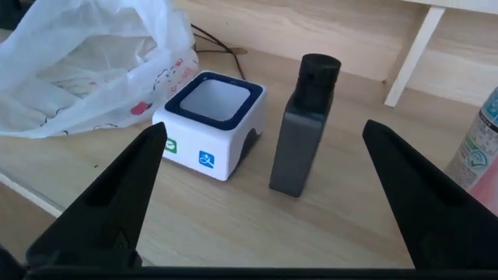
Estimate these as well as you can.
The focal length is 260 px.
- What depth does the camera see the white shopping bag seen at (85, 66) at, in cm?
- 47.1 centimetres
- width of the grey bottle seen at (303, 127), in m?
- 0.035 metres
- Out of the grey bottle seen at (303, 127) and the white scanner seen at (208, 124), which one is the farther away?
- The white scanner
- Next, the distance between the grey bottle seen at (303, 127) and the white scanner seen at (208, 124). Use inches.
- 3.9 inches
